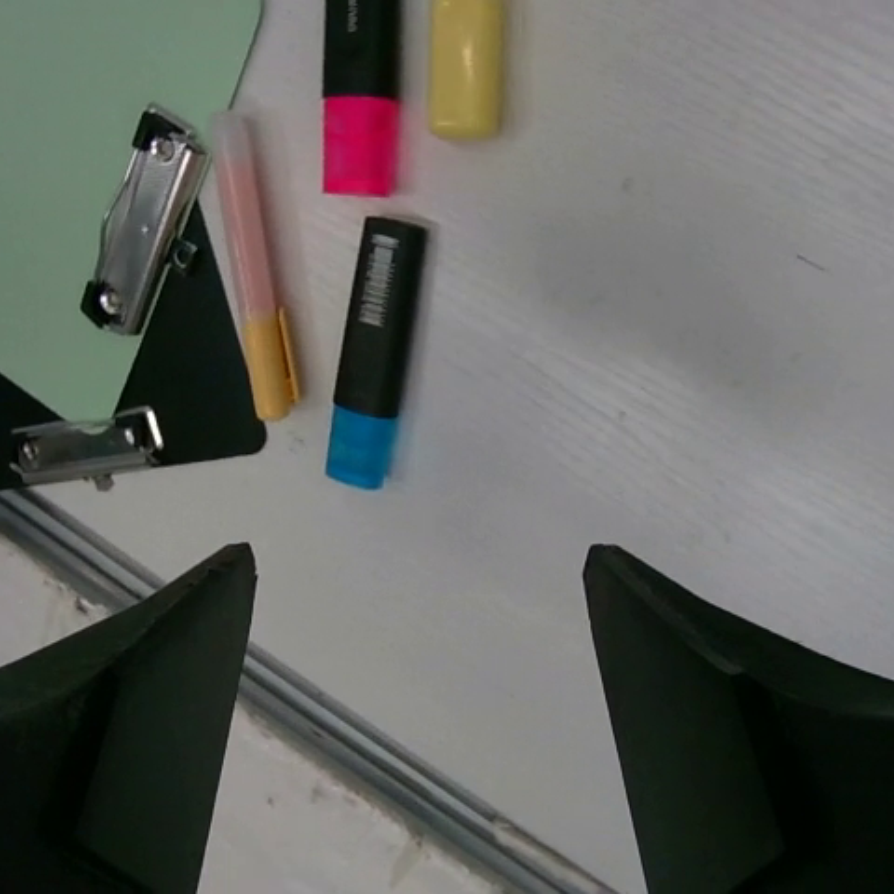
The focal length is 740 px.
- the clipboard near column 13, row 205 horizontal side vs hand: Left.
